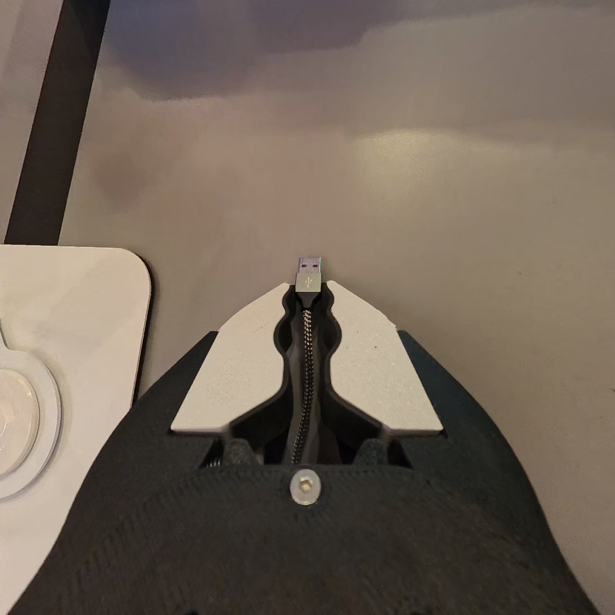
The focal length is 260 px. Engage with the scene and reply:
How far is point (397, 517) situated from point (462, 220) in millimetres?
143

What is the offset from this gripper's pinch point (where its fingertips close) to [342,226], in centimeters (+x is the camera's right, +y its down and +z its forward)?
(2.0, -3.6, 0.7)

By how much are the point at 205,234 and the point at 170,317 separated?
0.06 metres

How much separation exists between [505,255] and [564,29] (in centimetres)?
13.4

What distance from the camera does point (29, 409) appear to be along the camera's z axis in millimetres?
152

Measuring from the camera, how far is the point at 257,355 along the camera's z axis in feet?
0.27

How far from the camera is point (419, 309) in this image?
0.14m

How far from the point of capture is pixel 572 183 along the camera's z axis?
13.2 cm

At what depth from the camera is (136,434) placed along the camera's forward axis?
0.06 metres

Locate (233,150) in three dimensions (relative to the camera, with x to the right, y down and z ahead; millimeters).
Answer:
(-48, -102, 168)

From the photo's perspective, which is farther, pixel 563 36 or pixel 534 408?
pixel 563 36

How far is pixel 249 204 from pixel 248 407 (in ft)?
0.43

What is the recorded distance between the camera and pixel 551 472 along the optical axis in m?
0.12

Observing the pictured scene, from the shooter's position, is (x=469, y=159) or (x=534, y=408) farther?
(x=469, y=159)

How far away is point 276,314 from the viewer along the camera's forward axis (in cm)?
10.2

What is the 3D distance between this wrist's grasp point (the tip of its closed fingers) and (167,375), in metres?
0.08

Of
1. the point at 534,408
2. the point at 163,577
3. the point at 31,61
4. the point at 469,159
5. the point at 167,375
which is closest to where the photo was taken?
the point at 163,577

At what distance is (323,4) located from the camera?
0.17m

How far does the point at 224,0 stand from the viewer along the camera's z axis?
186 millimetres

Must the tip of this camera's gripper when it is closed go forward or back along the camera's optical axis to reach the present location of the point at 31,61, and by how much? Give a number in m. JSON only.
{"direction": "forward", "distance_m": 0.067}

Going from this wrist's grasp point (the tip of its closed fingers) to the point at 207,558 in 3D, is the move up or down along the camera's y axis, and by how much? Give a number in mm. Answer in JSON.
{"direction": "down", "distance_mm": 50}

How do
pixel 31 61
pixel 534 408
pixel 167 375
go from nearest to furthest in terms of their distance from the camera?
pixel 167 375, pixel 534 408, pixel 31 61

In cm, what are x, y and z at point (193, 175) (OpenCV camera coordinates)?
(-7.5, -8.7, 17.0)

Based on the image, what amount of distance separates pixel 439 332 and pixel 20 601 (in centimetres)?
14.9

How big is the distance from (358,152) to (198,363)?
0.482 ft

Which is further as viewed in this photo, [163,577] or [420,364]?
[420,364]

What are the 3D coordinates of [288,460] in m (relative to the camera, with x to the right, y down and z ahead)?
(-0.010, 0.080, 0.135)
